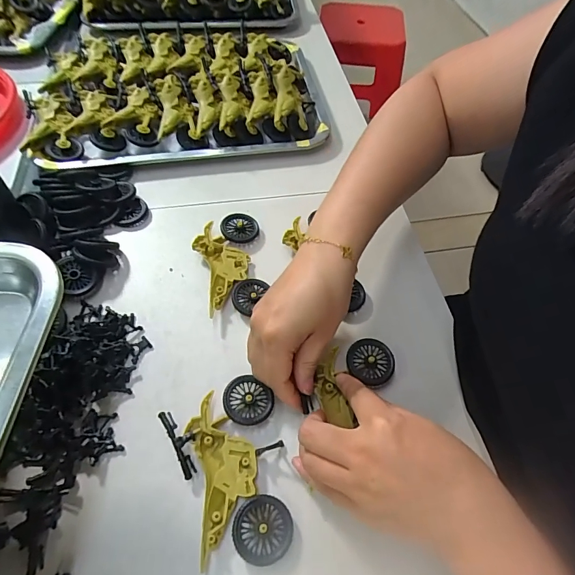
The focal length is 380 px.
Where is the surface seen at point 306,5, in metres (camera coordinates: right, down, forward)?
(0.033, -0.497, 0.670)

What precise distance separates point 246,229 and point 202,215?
5.9 centimetres

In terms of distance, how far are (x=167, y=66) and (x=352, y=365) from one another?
452mm

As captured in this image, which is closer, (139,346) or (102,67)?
(139,346)

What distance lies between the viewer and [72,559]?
241 mm

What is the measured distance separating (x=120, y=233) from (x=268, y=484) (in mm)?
278

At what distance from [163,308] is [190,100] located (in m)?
0.280

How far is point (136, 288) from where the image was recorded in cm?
35.4

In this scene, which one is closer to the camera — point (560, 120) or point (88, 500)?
point (560, 120)

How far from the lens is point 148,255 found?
37.9 centimetres

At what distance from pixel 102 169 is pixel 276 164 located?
195 millimetres

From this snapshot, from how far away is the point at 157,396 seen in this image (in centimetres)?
29.8

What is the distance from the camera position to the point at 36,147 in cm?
42.0

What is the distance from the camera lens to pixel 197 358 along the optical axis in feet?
1.039

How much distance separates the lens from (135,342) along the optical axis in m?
0.320

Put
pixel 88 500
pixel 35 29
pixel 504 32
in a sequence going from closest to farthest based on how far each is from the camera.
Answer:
1. pixel 88 500
2. pixel 504 32
3. pixel 35 29

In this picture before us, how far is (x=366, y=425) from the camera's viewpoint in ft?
0.760

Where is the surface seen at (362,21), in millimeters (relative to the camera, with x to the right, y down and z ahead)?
(245, -866, 1238)

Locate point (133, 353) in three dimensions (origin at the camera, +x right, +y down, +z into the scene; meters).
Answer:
(-0.127, 0.054, 0.313)

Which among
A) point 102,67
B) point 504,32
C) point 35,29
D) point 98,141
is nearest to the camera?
point 504,32

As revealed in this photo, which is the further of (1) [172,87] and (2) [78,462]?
(1) [172,87]

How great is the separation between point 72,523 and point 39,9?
0.687 meters

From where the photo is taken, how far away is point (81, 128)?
1.373 feet
